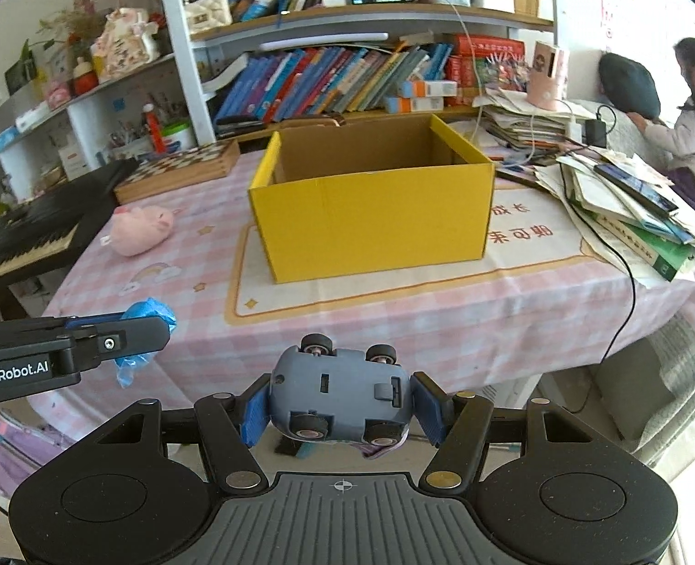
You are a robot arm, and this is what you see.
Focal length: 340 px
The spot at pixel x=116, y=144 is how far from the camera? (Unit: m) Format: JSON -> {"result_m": 0.816}
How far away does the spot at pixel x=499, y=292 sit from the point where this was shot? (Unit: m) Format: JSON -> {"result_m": 0.331}
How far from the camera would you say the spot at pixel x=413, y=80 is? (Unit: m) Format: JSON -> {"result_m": 0.758}
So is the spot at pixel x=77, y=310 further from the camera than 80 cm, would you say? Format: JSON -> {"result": false}
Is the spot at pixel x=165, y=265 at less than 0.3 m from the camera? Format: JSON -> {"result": false}
